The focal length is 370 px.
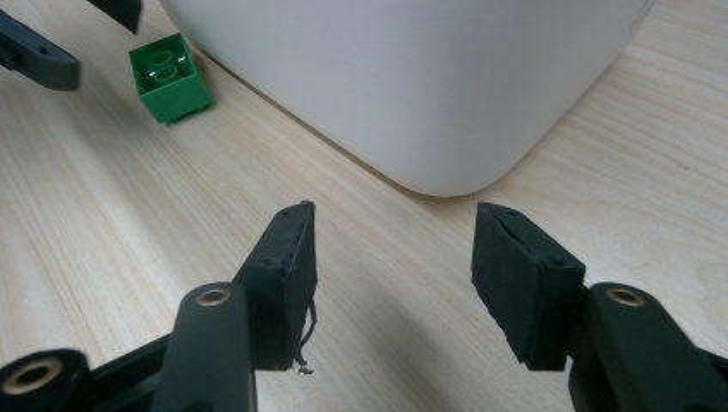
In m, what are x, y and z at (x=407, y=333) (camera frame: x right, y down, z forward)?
(0.016, 0.046, 0.134)

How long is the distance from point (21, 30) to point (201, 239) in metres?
0.111

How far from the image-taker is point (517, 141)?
5.28 inches

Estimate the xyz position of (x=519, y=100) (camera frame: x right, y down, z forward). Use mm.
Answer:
(48, -32, 114)

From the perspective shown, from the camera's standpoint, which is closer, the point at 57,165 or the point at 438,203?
the point at 438,203

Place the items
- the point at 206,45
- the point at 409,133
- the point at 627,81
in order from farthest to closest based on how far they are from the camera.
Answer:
the point at 206,45 → the point at 627,81 → the point at 409,133

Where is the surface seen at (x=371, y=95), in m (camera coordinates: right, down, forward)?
(0.003, -0.036, 0.122)

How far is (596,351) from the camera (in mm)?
61

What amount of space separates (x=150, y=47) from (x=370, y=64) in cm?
16.6

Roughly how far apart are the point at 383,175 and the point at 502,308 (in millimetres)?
99

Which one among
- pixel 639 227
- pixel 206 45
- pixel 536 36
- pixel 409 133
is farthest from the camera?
pixel 206 45

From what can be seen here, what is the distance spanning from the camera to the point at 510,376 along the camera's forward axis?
122 millimetres

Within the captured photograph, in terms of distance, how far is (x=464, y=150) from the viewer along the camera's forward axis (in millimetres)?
122

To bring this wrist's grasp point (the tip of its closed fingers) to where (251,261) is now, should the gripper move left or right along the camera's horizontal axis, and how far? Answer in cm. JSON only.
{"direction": "left", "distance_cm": 3.0}

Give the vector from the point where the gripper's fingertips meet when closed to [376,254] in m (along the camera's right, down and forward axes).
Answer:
(-0.003, 0.014, 0.040)

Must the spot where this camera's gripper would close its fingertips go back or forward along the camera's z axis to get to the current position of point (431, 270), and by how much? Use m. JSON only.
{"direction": "forward", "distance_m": 0.034}

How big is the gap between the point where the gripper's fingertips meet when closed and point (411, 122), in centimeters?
3.4

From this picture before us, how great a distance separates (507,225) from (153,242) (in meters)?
0.153

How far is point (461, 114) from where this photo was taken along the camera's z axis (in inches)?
4.23

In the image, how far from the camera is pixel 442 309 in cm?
13.7

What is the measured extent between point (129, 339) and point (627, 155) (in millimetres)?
222

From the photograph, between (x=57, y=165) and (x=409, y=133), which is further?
(x=57, y=165)

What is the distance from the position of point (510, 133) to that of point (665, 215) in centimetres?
7.8

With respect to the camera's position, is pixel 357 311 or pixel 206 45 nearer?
pixel 357 311

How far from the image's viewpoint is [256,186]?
179mm

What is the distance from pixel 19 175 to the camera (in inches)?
7.96

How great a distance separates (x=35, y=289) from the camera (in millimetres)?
162
